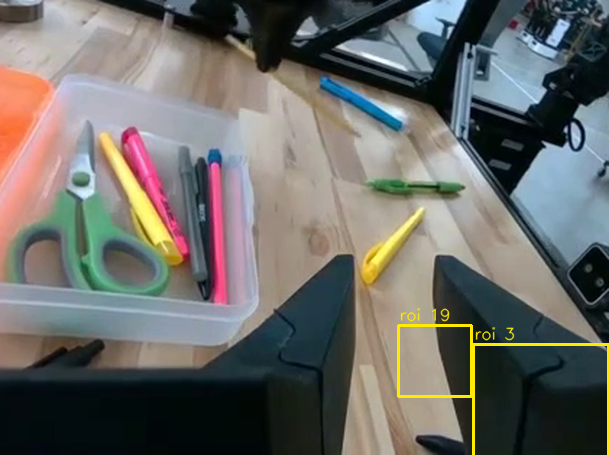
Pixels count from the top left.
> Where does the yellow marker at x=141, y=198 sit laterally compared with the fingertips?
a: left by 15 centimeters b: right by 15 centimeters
a
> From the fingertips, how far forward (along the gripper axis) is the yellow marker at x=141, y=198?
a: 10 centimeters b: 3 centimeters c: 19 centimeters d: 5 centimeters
c
